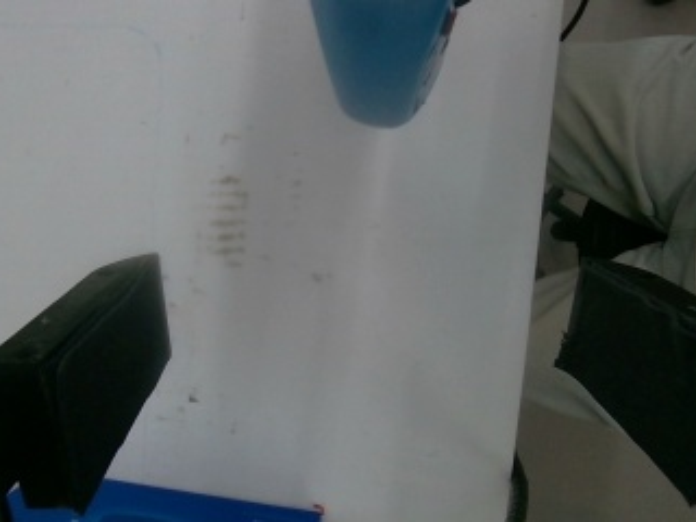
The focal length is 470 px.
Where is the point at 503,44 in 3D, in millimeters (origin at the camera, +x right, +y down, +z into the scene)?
(114, -160, 355)

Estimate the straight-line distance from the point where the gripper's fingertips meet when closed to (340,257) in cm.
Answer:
25.5

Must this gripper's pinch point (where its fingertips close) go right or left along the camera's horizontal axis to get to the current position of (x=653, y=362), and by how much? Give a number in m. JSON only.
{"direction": "right", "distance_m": 0.045}

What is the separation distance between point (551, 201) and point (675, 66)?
1.066ft

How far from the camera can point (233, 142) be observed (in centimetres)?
36.9

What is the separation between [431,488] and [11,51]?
1.626 feet

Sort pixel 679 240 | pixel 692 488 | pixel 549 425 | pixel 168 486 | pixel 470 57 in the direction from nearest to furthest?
pixel 692 488 < pixel 470 57 < pixel 168 486 < pixel 679 240 < pixel 549 425

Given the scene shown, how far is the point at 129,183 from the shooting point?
14.79 inches

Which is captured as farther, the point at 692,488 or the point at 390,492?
the point at 390,492

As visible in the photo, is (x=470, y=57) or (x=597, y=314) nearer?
(x=597, y=314)

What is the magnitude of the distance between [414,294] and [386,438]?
0.380ft

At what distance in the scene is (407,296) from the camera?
36.7 cm

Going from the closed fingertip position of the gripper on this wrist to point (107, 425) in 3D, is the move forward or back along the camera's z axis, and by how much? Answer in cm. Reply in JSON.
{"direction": "back", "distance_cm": 4.0}

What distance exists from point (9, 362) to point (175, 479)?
0.383 meters

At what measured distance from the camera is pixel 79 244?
38.1 cm

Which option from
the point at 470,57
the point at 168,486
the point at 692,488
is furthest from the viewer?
the point at 168,486

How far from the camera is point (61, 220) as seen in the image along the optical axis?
38.1 cm

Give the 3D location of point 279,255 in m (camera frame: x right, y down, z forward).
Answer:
(-0.055, -0.004, 0.371)

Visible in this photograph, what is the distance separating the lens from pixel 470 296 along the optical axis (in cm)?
36.5

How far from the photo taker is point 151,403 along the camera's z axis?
38.3 cm

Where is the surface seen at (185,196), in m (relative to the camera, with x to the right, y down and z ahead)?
(-0.131, -0.052, 0.373)

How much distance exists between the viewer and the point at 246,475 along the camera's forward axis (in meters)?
0.382

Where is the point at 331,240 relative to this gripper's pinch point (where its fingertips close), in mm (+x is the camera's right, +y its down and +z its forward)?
(-16, -24, 255)

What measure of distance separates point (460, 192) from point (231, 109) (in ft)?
0.619

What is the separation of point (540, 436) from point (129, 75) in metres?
1.036

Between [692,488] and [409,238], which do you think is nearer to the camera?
[692,488]

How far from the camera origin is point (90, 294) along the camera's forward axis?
0.077 metres
